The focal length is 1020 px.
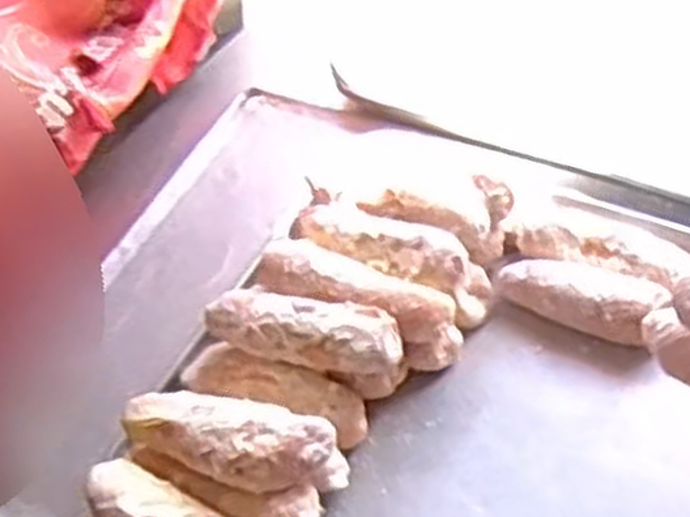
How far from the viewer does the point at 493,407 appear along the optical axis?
1.827 ft

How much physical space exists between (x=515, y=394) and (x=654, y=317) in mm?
137

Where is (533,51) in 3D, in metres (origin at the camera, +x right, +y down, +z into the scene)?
(0.420, -0.460, 2.241)

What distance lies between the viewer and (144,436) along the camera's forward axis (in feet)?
1.767

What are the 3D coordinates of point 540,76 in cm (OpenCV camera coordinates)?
(41.6, -38.9, 214.6)

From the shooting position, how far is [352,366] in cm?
53.5

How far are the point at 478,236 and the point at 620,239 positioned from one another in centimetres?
8.2

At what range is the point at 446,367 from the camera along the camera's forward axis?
1.900 ft

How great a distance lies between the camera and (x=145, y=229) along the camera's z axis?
2.277ft

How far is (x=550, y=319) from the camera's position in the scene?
577 mm

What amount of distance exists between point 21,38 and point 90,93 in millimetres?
55

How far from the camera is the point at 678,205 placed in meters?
0.605

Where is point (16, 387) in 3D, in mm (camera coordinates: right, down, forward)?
(-174, 72, 619)

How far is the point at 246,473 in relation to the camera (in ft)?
1.678

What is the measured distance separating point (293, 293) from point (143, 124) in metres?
0.266

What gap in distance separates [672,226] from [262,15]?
1838 mm

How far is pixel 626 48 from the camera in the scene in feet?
7.381
